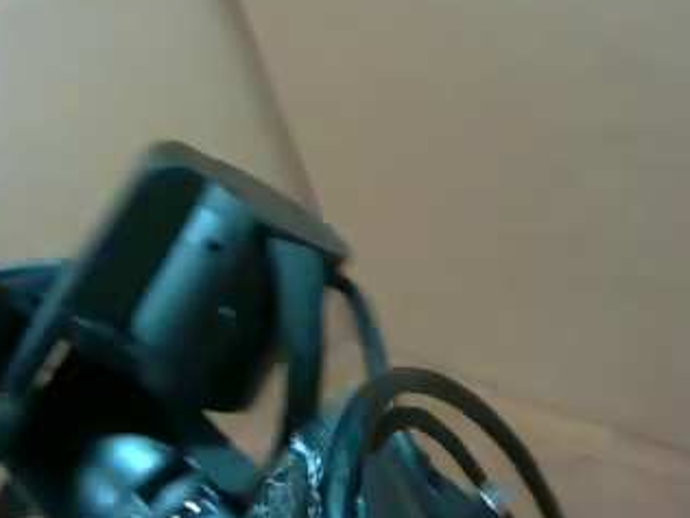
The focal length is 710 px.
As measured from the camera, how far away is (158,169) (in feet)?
0.619

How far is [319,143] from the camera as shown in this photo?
0.960m

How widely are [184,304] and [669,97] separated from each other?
18.77 inches

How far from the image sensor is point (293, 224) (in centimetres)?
21.0

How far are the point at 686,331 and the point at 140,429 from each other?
573 mm

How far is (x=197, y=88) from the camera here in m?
0.995

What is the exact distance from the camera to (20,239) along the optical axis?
879 mm

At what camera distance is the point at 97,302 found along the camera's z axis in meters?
0.194

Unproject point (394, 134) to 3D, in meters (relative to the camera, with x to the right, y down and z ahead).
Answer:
(0.058, -0.147, 0.827)

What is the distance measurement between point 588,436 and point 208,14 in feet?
2.433

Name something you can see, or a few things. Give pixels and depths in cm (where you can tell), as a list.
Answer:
- cables (490, 422)
- cardboard wall (645, 99): 55.7 cm

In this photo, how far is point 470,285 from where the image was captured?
86.4cm

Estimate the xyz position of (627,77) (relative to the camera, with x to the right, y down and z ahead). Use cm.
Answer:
(22.7, -14.5, 55.8)

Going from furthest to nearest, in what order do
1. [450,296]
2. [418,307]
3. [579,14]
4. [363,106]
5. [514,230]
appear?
[418,307]
[450,296]
[363,106]
[514,230]
[579,14]

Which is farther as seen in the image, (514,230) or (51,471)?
(514,230)

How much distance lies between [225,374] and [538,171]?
0.545 meters

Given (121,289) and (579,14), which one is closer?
(121,289)

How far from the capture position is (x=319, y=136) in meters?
0.953
